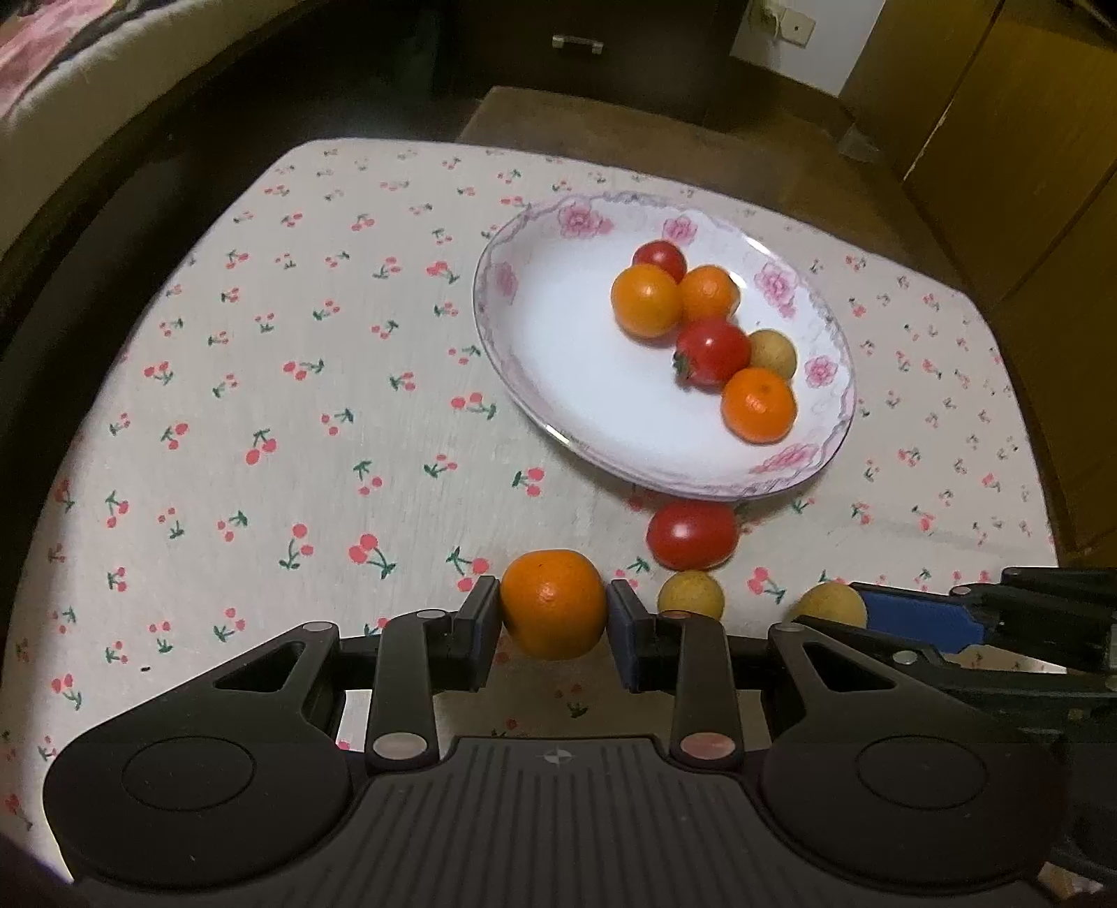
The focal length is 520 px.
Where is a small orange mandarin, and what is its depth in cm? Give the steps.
Position in the image: (553, 603)
Edge pixels: (549, 549), (559, 660)
Span in pixels = √((559 − 549)² + (660 − 549)²) = 111 px
Physical span ≈ 3.2 cm
Distance = focal length × physical span ÷ span in pixels = 520 × 3.2 ÷ 111 = 15.0 cm
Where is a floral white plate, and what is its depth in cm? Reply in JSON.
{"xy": [559, 392], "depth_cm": 22.0}
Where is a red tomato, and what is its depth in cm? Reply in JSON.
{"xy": [692, 535], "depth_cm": 18.8}
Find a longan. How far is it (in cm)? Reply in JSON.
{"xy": [831, 605], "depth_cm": 15.3}
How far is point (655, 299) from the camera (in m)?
0.23
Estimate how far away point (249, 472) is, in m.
0.19
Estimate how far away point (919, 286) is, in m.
0.32
